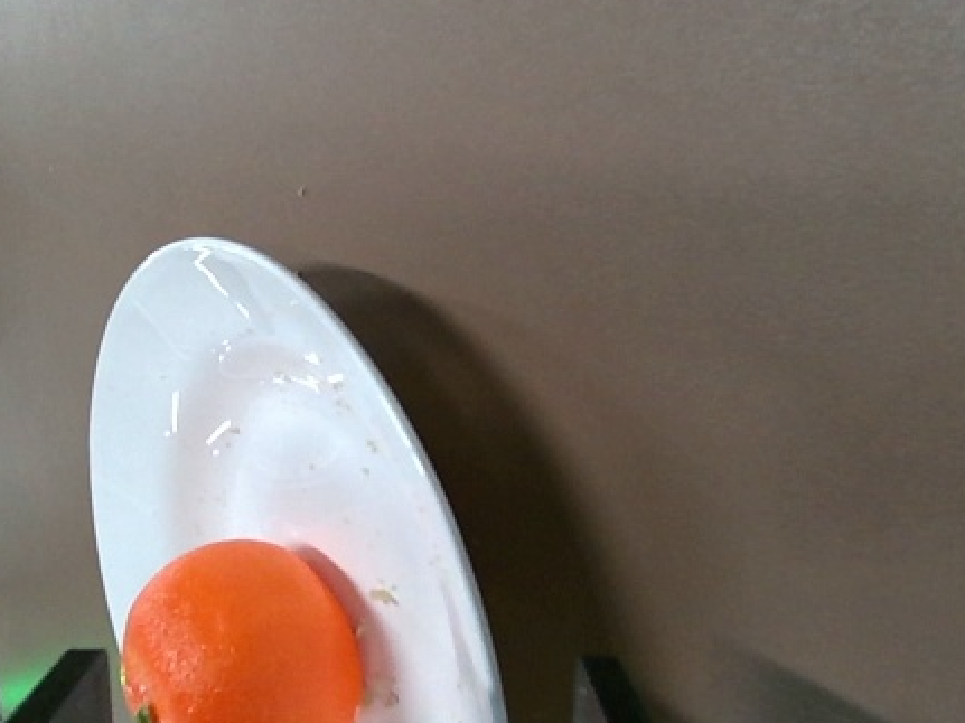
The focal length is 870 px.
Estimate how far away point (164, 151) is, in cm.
32.6
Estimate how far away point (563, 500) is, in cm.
19.7
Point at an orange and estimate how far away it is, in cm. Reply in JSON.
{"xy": [238, 643], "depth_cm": 22.9}
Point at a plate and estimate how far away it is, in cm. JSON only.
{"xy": [249, 419], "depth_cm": 28.2}
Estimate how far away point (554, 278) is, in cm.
19.0
